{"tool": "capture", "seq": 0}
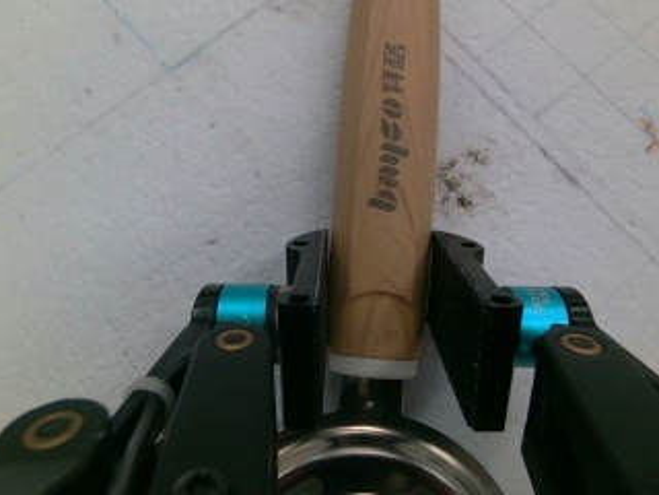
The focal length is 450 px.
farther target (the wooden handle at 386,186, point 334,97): point 334,97
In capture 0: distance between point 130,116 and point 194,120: 0.7 inches
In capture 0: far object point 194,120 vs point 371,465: point 194,120
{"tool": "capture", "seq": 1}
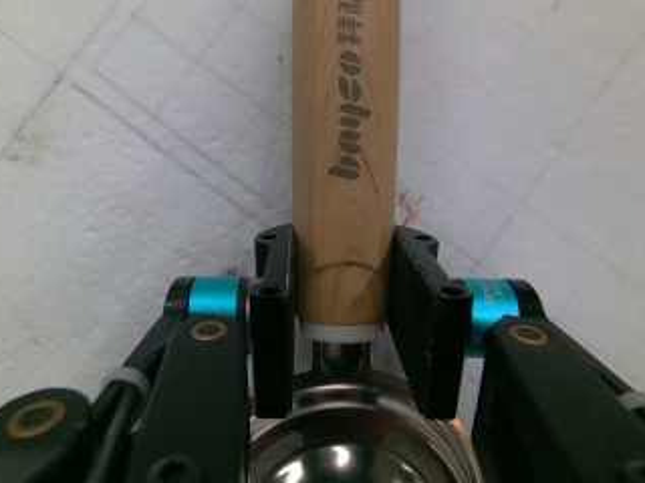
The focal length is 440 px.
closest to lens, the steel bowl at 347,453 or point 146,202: the steel bowl at 347,453
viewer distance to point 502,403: 2.6 inches
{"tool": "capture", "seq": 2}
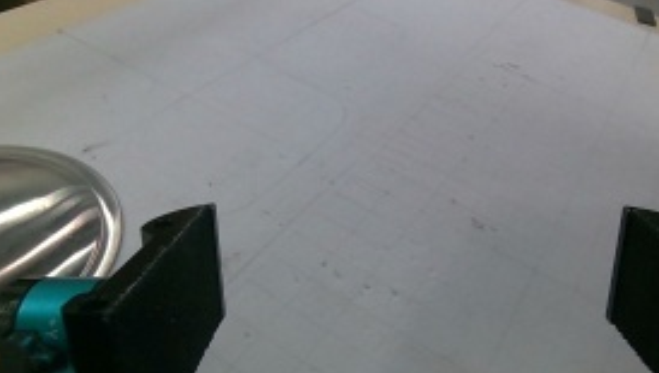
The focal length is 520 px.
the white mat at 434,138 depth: 14.1 inches
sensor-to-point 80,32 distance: 16.4 inches
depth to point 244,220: 11.4 inches
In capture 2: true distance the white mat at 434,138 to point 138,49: 9.1 inches
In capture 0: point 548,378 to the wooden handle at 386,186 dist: 1.7 inches
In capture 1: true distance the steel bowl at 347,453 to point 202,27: 4.7 inches
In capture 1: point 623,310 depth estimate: 4.6 inches
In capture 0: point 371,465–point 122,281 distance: 3.0 inches
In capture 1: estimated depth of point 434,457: 3.4 inches
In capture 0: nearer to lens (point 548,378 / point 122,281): point 548,378
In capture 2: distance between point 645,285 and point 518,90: 14.0 inches
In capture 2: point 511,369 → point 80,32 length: 15.2 inches
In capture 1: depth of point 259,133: 4.8 inches
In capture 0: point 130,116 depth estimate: 5.0 inches
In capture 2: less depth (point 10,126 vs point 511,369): point 511,369
